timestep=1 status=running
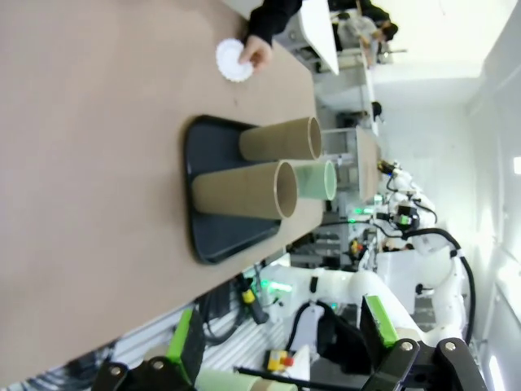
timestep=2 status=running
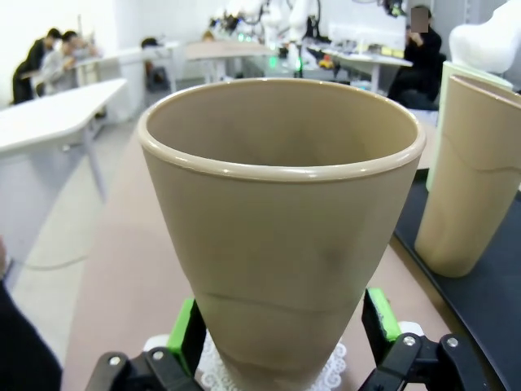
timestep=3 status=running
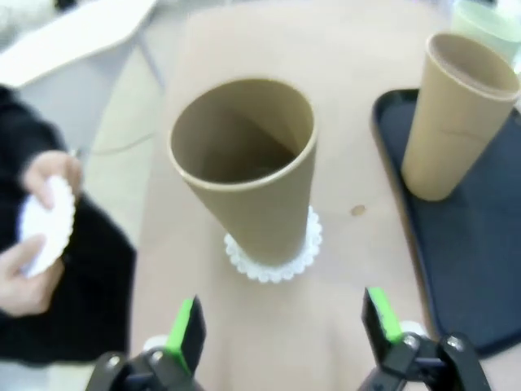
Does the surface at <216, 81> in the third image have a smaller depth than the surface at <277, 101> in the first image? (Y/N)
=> Y.
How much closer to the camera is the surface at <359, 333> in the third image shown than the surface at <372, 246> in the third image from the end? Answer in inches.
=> 99.1 inches.
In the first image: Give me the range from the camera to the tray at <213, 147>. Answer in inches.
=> 21.1 inches.
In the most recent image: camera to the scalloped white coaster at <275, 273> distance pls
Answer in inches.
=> 10.9 inches.
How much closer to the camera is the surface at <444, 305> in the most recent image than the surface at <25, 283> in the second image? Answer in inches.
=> 37.7 inches.
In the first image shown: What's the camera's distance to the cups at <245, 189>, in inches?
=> 16.6 inches.
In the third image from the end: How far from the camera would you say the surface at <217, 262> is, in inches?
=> 20.3 inches.
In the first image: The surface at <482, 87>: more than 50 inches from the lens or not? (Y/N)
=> Y.
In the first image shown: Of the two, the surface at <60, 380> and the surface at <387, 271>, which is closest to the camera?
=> The surface at <60, 380>.
